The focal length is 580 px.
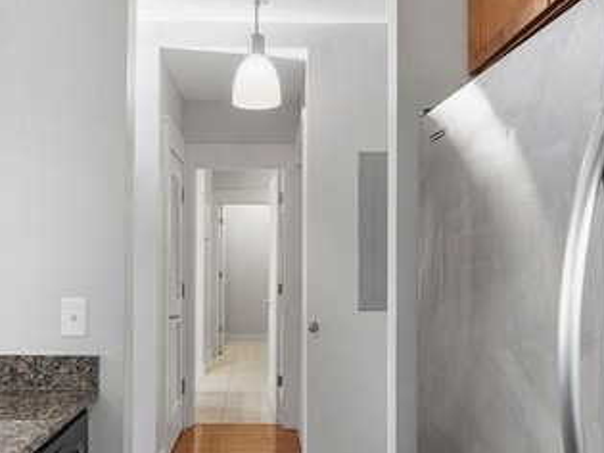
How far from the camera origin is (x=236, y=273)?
35.1 ft

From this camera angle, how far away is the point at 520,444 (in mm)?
1038

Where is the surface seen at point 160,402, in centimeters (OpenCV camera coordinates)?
(-85, 104, 330)

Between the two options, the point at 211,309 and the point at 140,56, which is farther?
the point at 211,309

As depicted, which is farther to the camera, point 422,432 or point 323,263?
point 323,263

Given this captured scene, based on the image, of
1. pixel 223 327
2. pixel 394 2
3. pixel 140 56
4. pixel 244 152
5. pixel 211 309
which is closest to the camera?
pixel 394 2

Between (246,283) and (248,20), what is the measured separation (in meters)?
7.54

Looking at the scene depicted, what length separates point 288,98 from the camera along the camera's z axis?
4.62 meters

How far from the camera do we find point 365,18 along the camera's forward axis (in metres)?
3.52

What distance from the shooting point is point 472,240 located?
1.31m

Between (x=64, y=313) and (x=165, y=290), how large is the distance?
178 cm

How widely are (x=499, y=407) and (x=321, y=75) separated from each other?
270 cm

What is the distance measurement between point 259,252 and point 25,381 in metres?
9.13

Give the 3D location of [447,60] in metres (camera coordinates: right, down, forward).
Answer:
(0.45, -0.52, 1.92)

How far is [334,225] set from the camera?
3479mm

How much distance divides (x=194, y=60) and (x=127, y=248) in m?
2.16

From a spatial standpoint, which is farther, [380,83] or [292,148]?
[292,148]

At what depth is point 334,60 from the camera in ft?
11.6

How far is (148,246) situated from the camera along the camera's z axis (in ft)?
10.9

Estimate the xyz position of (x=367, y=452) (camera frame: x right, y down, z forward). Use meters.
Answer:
(0.38, 1.33, 3.32)

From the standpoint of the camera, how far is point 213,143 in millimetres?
4601

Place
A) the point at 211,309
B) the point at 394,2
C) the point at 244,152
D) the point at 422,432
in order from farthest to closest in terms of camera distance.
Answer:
the point at 211,309 > the point at 244,152 > the point at 394,2 > the point at 422,432

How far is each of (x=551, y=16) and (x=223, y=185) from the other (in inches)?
271
